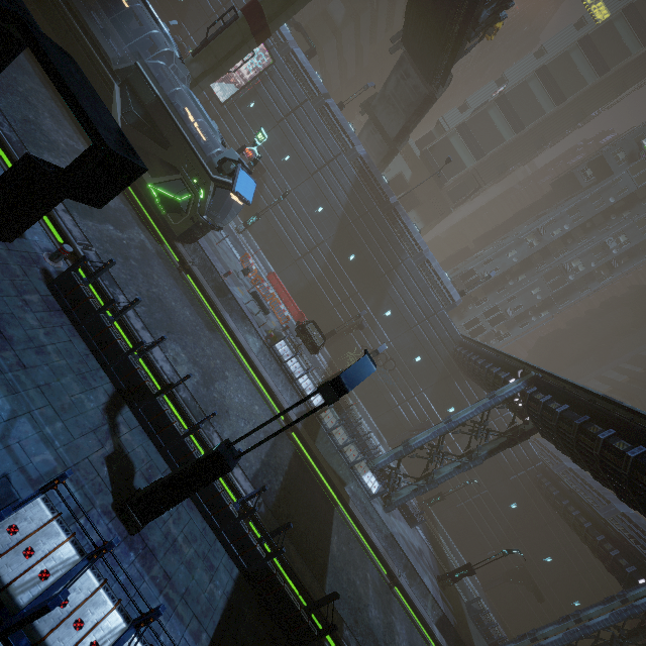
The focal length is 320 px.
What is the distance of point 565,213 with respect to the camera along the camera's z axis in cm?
4216

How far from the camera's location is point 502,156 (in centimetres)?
4734

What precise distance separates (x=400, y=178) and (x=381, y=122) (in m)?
16.8

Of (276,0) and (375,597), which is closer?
(375,597)

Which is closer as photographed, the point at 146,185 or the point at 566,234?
the point at 146,185

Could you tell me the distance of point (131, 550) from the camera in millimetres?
6062

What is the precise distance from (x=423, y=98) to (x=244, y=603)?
35840 mm

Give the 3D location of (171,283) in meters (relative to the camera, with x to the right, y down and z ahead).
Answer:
(-7.25, -1.90, 15.41)

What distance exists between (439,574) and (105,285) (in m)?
27.2

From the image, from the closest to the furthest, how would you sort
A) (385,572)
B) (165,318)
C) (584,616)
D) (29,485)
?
(29,485)
(165,318)
(385,572)
(584,616)

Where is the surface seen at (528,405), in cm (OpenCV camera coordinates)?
(1104, 442, 1736)

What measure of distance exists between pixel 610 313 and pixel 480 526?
1831 inches

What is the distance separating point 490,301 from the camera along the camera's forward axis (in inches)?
1801

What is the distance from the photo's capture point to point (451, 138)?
45.5 meters

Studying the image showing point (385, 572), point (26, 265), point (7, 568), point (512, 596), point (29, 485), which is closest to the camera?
point (7, 568)

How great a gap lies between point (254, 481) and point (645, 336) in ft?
221

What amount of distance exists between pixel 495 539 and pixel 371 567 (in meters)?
24.3

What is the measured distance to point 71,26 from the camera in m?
15.2

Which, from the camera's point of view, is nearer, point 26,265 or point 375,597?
point 26,265

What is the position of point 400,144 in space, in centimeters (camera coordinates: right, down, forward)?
(800, -1846, 3347)

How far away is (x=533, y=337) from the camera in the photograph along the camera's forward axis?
75.5 meters

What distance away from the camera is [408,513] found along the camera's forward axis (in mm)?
22969

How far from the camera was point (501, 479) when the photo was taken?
3272cm
